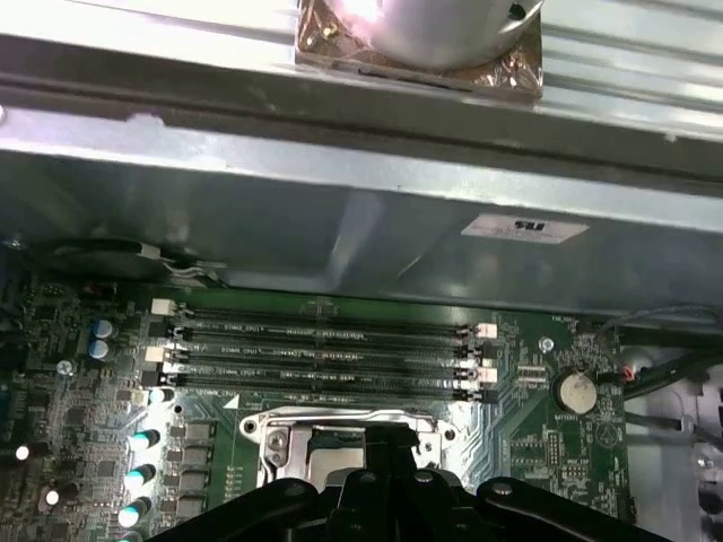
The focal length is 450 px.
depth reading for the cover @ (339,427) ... 8.1 in
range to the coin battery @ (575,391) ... 8.8 in
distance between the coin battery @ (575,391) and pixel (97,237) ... 8.8 in
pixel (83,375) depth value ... 7.7 in
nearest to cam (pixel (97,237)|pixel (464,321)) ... Pixel (97,237)
